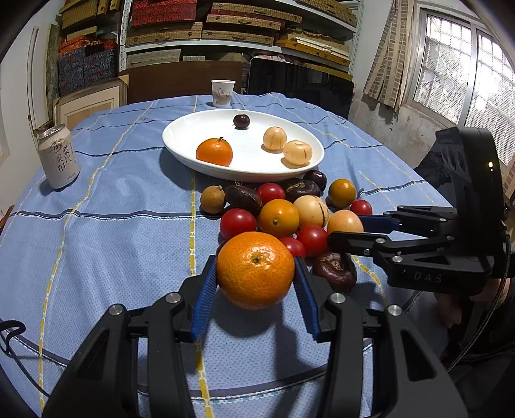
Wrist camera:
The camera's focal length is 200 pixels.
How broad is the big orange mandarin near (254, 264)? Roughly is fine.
I'd put it at 4 cm.
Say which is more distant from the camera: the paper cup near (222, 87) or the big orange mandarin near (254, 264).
The paper cup is deeper.
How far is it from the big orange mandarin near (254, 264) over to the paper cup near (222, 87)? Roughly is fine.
Approximately 56 cm.
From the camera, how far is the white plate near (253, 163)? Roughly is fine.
Roughly 28 cm from the viewpoint.
